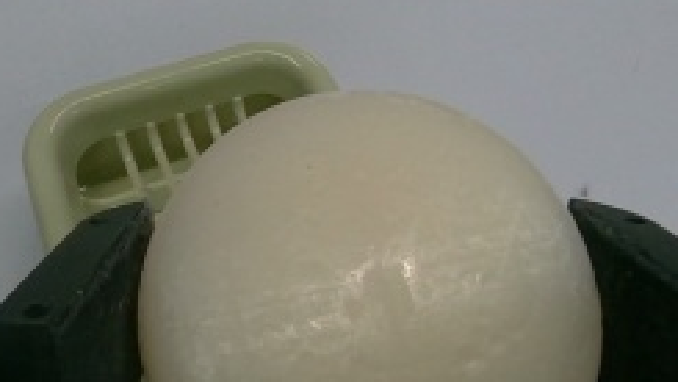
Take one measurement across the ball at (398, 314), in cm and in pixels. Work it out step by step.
Physical size ≈ 6.2 cm
Endpoints: (139, 314), (599, 314)
Apparent size = 599 - 139 = 460 px
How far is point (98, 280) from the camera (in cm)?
7.4
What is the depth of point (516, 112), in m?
0.21
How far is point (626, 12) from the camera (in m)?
0.24
